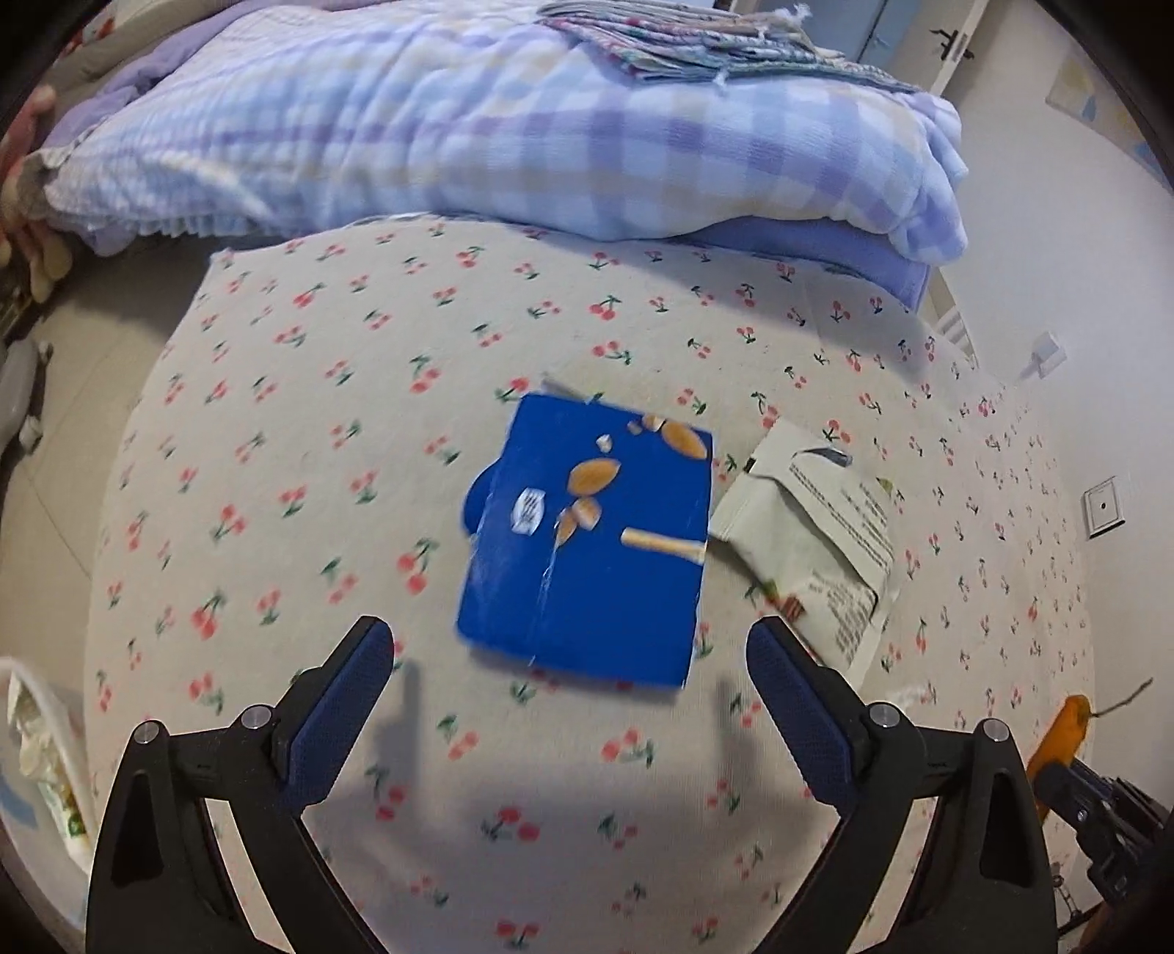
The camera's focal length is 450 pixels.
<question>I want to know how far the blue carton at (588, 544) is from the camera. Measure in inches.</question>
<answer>5.3 inches</answer>
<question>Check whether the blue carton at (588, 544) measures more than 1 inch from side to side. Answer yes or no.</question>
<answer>yes</answer>
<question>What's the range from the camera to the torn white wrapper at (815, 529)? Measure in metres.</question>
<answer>0.159 metres</answer>
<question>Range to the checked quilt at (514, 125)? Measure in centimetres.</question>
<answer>18.0 centimetres</answer>
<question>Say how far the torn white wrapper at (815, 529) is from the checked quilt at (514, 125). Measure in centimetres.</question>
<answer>24.7 centimetres</answer>
